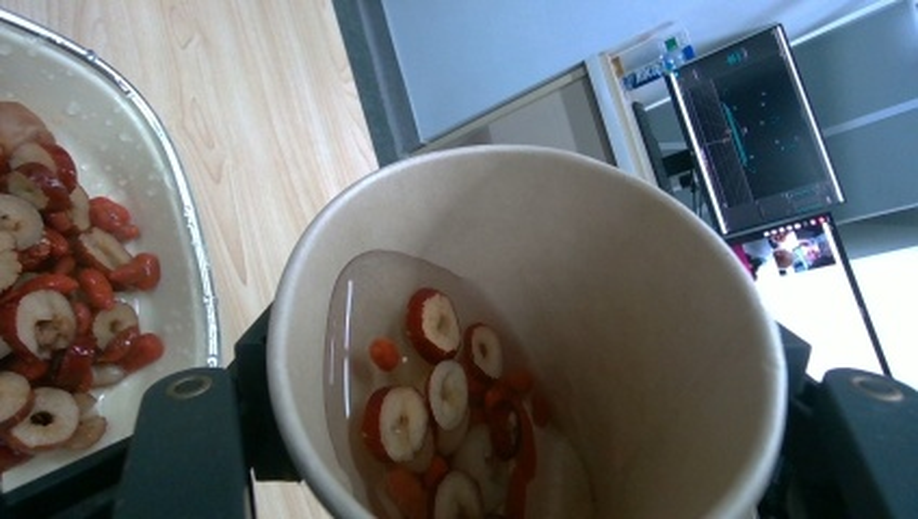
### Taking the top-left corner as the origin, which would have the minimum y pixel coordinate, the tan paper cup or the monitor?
The monitor.

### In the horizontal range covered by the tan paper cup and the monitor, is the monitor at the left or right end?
Right.

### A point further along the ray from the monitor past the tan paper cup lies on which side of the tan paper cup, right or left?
Left.

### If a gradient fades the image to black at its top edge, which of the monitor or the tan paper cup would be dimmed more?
The monitor.

